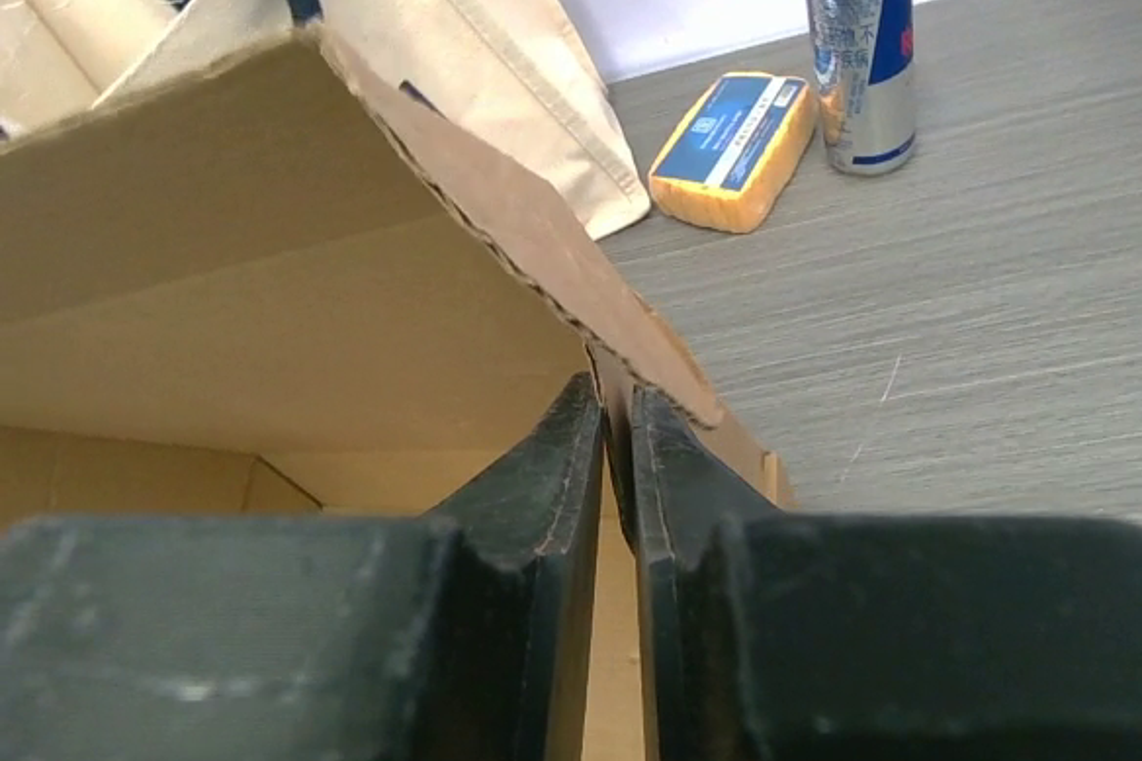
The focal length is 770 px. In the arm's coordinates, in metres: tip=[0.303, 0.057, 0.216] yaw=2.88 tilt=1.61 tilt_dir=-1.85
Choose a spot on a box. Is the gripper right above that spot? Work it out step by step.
Box: pixel (288, 296)
Where the gripper would land: (614, 396)
Error right in the picture ≈ -0.064 m
Error up in the picture ≈ 0.022 m
Picture right, in the arm's axes = (cos(yaw), sin(yaw)) = (cos(2.88), sin(2.88)) = (-0.966, 0.259)
Picture up, in the arm's axes = (-sin(yaw), cos(yaw)) = (-0.259, -0.966)
Move = error right × picture right + error up × picture up = -0.064 × (-0.966, 0.259) + 0.022 × (-0.259, -0.966) = (0.056, -0.038) m
New position = tip + move = (0.303, 0.057) + (0.056, -0.038) = (0.359, 0.019) m
Length of the move = √(0.056² + (-0.038)²) = 0.068 m
Lined up (within 0.02 m)? 0.068 ≥ 0.02, so no
